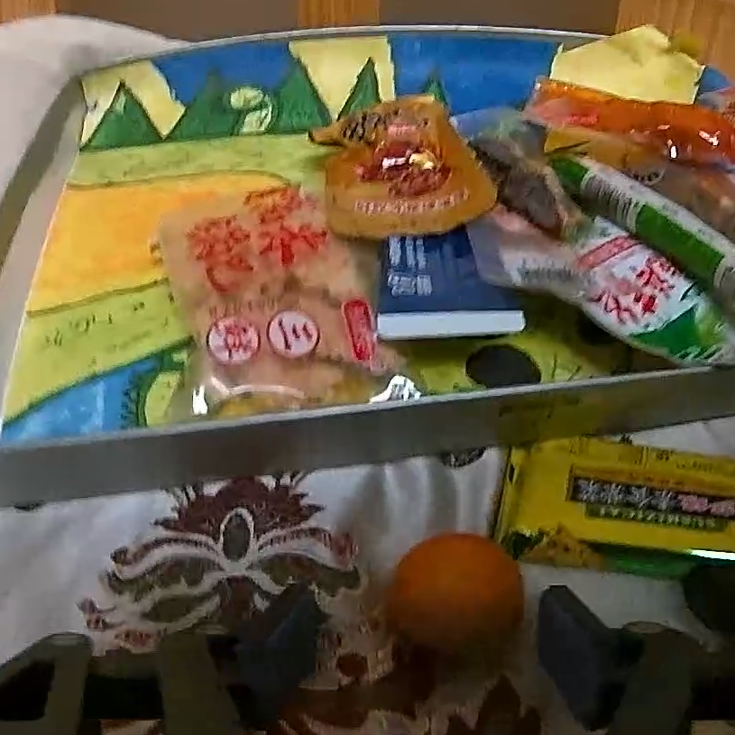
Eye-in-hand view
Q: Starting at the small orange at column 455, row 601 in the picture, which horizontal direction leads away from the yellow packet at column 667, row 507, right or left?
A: left
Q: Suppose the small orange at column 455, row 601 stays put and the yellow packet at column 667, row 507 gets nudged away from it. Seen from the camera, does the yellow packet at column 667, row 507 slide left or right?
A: right
